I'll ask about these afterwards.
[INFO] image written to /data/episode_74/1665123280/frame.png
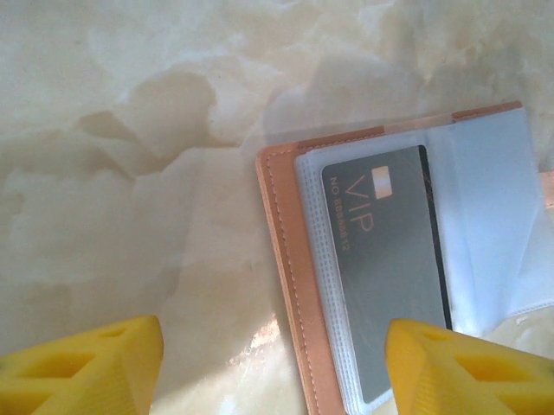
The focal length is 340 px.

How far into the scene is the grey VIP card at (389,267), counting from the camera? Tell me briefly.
Depth: 12.6 centimeters.
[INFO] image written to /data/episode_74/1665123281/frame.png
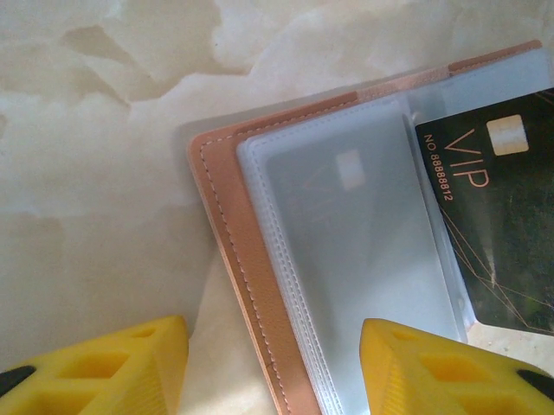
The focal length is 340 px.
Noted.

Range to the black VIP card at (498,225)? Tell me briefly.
10.4 centimeters from the camera.
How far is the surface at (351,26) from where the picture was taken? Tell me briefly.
About 11.1 centimeters.
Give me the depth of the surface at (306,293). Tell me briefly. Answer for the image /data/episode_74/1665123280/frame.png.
About 11.7 centimeters.
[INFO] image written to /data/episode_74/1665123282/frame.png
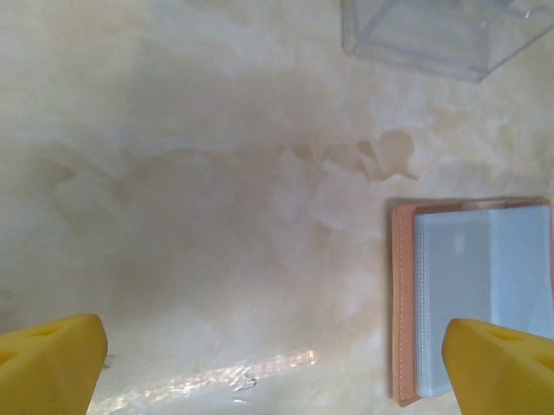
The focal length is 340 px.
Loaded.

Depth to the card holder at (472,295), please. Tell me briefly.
Looks like 19.1 centimeters.
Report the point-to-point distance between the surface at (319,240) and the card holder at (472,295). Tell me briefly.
It's about 10.3 centimeters.
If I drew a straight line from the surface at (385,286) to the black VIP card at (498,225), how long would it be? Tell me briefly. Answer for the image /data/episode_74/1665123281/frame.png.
The distance is about 3.9 centimeters.
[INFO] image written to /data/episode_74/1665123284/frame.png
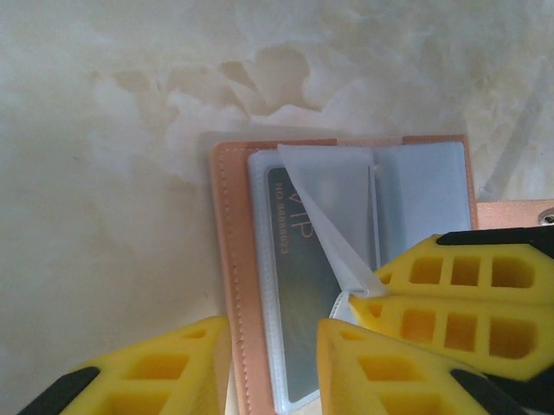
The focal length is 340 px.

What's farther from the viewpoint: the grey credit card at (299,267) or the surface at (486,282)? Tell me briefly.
The farther one is the grey credit card at (299,267).
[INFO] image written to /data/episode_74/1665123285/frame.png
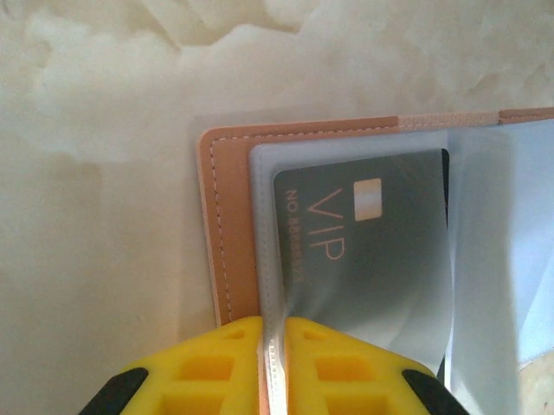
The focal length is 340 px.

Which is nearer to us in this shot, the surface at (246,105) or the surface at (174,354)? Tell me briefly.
Going with the surface at (174,354).
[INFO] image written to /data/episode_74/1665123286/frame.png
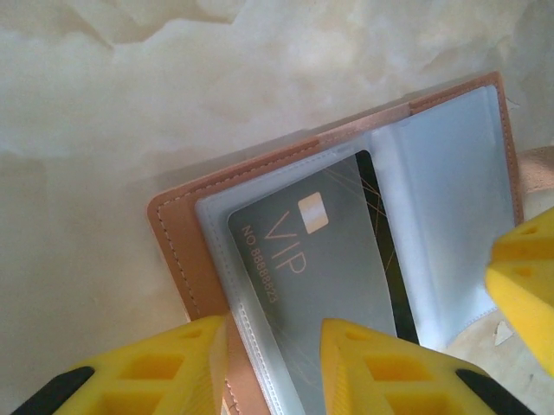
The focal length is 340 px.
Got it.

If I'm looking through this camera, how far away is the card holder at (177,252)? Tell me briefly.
9.2 centimeters.
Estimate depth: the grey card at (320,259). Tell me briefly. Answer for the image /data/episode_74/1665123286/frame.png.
Depth: 10.7 centimeters.
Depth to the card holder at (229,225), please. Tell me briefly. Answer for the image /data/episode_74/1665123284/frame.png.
12.0 centimeters, roughly.
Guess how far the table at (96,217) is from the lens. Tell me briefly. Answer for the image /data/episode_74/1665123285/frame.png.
Its depth is about 7.7 centimeters.
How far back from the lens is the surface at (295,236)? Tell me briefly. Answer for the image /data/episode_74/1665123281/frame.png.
I'd estimate 10.2 centimeters.
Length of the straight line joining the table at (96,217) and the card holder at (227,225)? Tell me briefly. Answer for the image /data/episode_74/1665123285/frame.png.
Close to 3.1 centimeters.
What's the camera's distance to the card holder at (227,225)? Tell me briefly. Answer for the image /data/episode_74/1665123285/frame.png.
About 8.8 centimeters from the camera.
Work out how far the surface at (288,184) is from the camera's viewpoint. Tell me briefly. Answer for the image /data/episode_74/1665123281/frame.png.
Looks like 10.0 centimeters.
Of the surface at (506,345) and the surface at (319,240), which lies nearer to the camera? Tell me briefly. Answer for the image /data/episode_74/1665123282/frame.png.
The surface at (506,345) sits closer.
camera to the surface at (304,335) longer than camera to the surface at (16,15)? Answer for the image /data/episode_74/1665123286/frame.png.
Yep
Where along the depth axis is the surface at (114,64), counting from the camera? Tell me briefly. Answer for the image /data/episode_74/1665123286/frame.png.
About 8.7 centimeters from the camera.
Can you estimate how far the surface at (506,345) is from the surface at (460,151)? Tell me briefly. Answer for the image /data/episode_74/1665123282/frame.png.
About 15.8 centimeters.
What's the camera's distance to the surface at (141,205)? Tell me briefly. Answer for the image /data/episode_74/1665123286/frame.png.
Approximately 9.3 centimeters.
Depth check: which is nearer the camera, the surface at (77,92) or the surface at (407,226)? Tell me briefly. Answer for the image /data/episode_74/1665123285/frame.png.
The surface at (77,92) is nearer the lens.
